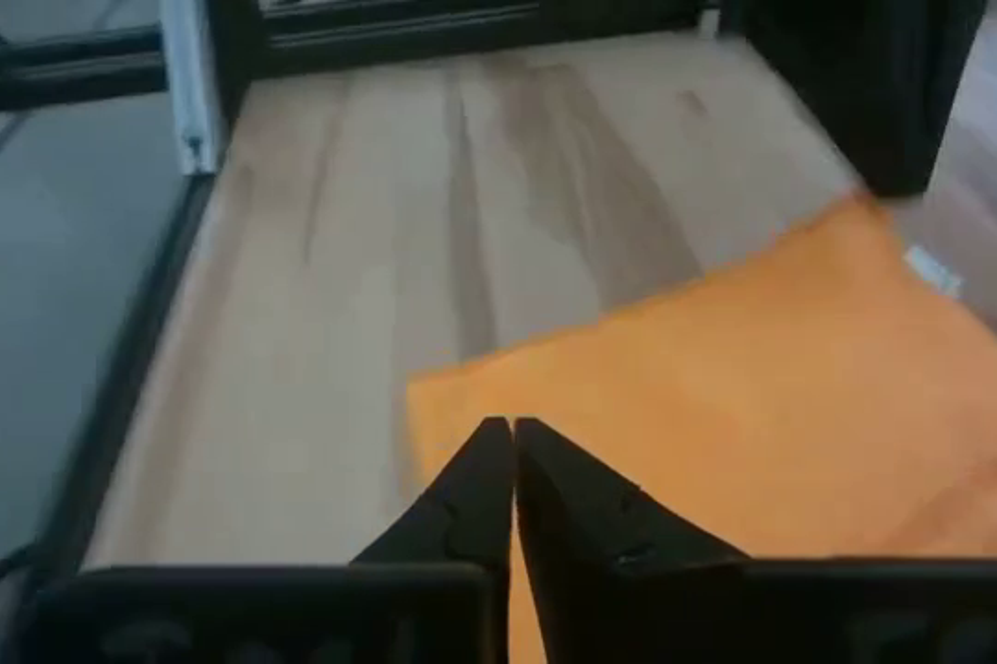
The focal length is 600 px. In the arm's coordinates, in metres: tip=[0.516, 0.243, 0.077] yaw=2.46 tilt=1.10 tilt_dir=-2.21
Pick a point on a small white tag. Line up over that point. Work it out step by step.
Small white tag: pixel (933, 270)
Going straight down, the gripper lands at: (511, 599)
Error right in the image ≈ 0.179 m
Error up in the image ≈ 0.124 m
Image right, in the arm's axes = (cos(yaw), sin(yaw)) = (cos(2.46), sin(2.46)) = (-0.777, 0.630)
Image up, in the arm's axes = (-sin(yaw), cos(yaw)) = (-0.630, -0.777)
Move = error right * image right + error up * image up = 0.179 * (-0.777, 0.630) + 0.124 * (-0.630, -0.777) = (-0.217, 0.016) m
Goal = tip + move = (0.516, 0.243) + (-0.217, 0.016) = (0.299, 0.259) m
Distance to move = sqrt((-0.217)^2 + 0.016^2) = 0.218 m
Lined up already (within 0.02 m)? 0.218 >= 0.02, so no
